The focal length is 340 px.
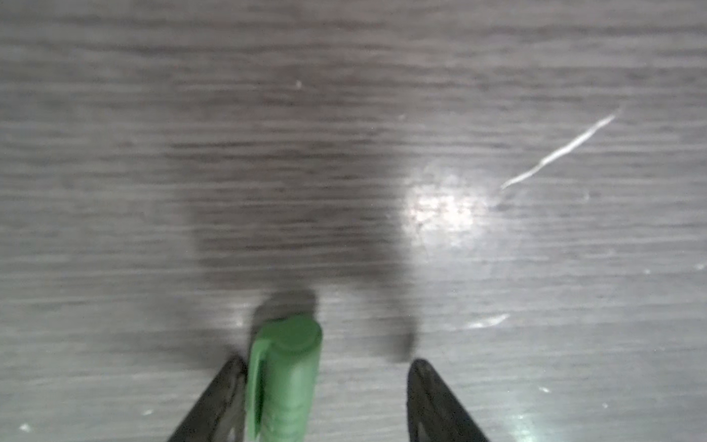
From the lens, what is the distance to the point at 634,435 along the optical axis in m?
0.15

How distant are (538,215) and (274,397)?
7.6 cm

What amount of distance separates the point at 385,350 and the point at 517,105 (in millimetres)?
68

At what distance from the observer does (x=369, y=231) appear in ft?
0.25

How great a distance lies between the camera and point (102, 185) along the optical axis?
0.200ft

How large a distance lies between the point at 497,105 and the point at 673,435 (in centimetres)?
17.2

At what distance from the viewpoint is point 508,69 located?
0.06 m

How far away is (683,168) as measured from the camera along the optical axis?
0.262ft

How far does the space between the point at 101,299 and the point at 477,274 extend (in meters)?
0.09

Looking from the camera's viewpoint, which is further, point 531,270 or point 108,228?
point 531,270

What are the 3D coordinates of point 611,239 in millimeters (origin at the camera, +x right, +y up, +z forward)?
(62, -4, 89)

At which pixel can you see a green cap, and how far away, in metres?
(285, 398), 0.088 metres

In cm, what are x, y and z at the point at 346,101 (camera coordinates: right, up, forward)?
(-0.1, 2.0, 5.9)

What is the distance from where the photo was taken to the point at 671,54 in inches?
2.53

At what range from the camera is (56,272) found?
7.1cm

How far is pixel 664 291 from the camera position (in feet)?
0.34

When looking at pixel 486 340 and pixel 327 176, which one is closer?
pixel 327 176

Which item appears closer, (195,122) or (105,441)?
(195,122)
